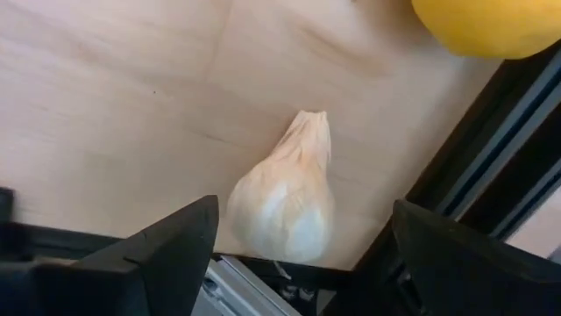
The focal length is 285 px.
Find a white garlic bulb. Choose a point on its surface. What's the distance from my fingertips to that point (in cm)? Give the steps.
Where the fingertips would meet: pixel (310, 207), depth ≈ 10.9 cm
White garlic bulb: pixel (285, 198), depth ≈ 11.0 cm
Ahead = object depth - fingertip depth = 11.0 - 10.9 = 0.1 cm
Right of the fingertips ≈ -0.9 cm
Down from the fingertips ≈ -0.4 cm
Total distance = sqrt(ahead^2 + right^2 + down^2) = sqrt(0.1^2 + (-0.9)^2 + (-0.4)^2) = 1.0 cm
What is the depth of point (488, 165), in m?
0.14
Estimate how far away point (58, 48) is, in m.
0.10
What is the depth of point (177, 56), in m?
0.11
